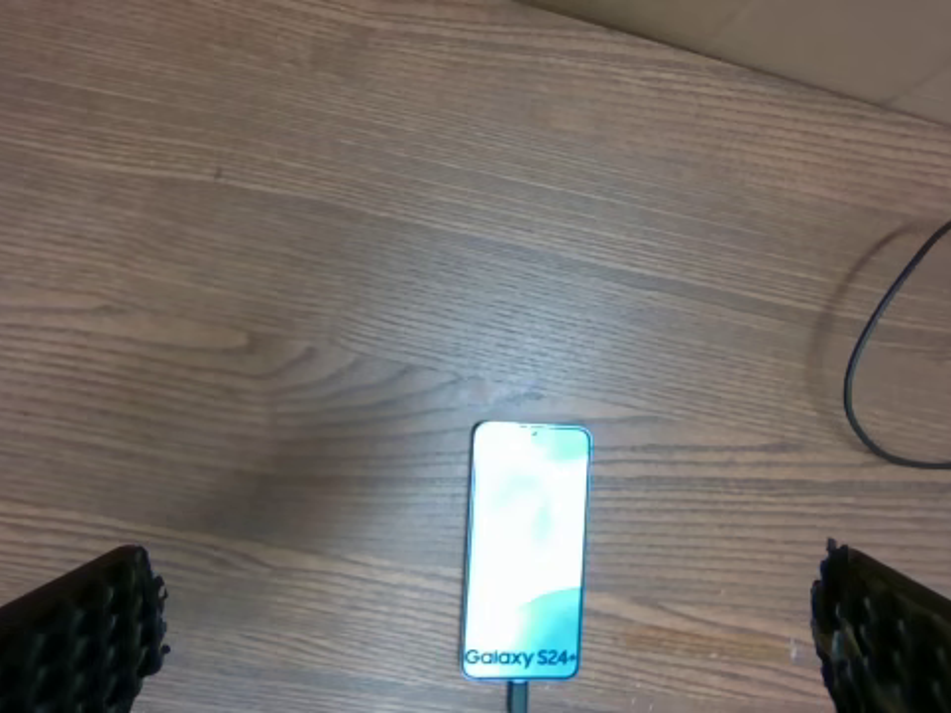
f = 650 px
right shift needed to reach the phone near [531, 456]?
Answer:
yes
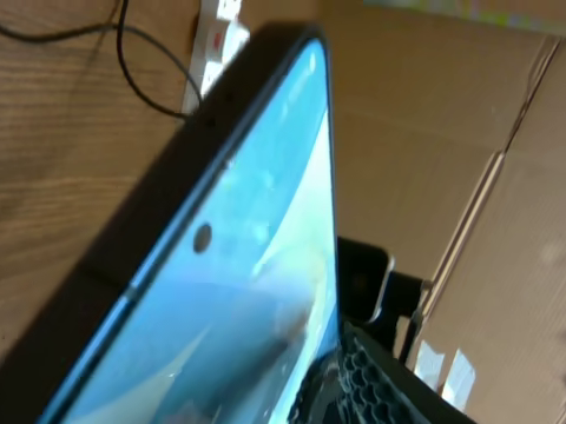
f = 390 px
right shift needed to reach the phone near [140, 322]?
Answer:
no
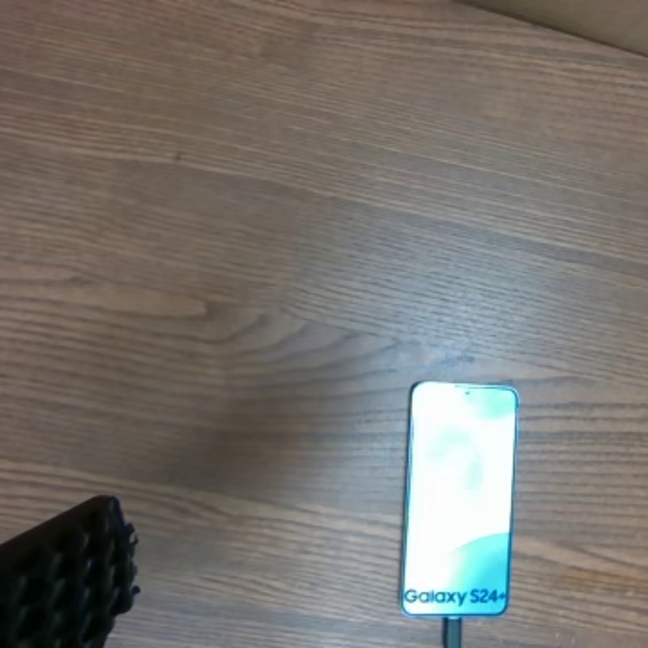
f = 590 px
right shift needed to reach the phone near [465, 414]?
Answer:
yes
